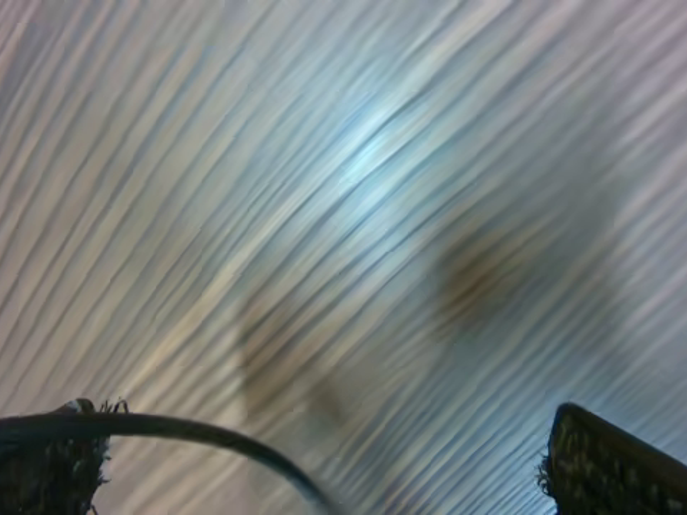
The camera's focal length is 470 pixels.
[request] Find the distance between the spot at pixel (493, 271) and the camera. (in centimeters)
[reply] 14.7 cm or so.
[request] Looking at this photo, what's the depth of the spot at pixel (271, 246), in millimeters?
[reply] It's 161 mm away.
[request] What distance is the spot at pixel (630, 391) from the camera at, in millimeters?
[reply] The camera is 143 mm from the spot at pixel (630, 391).
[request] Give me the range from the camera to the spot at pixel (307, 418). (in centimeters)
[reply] About 16.4 cm from the camera.
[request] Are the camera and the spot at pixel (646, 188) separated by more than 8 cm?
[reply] Yes
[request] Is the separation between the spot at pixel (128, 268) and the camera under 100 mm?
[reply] No
